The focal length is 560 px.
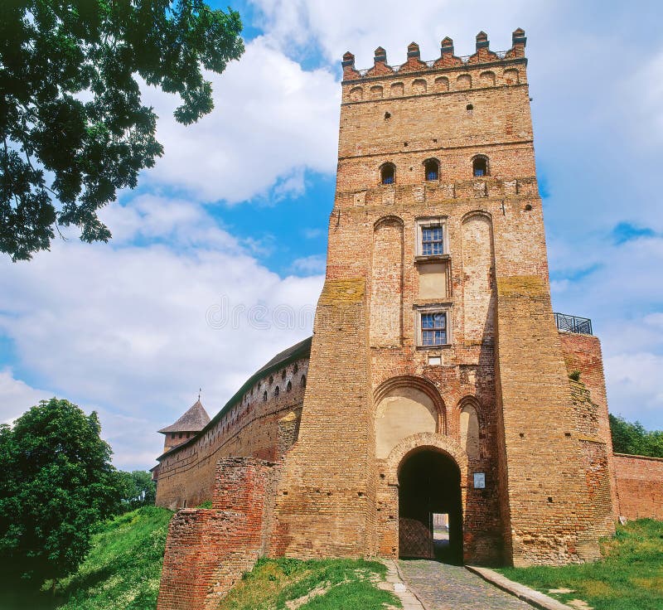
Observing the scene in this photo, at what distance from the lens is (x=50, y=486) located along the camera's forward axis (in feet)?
73.2

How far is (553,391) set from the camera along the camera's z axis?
604 inches

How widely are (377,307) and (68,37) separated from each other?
12713mm

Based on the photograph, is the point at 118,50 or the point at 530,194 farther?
the point at 530,194

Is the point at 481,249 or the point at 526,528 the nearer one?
the point at 526,528

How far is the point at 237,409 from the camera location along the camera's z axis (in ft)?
107

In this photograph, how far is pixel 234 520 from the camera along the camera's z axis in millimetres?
14094

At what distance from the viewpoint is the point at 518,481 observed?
14422mm

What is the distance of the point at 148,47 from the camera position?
9023 millimetres

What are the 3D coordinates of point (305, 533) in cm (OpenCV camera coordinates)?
(-69, 605, 1484)

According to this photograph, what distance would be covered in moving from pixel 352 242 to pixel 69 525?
15662 mm

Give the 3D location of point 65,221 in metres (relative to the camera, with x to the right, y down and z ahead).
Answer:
(-4.57, -1.43, 9.60)

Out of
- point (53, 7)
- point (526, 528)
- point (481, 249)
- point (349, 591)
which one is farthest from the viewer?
point (481, 249)

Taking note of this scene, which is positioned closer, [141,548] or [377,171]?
[377,171]

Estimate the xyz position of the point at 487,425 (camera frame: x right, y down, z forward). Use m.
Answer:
(4.65, 3.59, 16.66)

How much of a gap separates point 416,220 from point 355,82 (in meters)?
7.42

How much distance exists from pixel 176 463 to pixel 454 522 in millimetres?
31933

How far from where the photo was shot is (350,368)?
16.6 m

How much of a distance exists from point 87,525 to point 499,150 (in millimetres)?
21784

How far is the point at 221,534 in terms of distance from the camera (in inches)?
542

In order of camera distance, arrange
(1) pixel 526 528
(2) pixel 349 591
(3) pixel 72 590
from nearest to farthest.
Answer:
(2) pixel 349 591
(1) pixel 526 528
(3) pixel 72 590

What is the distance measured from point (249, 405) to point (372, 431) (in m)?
14.5

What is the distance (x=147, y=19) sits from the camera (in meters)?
8.77
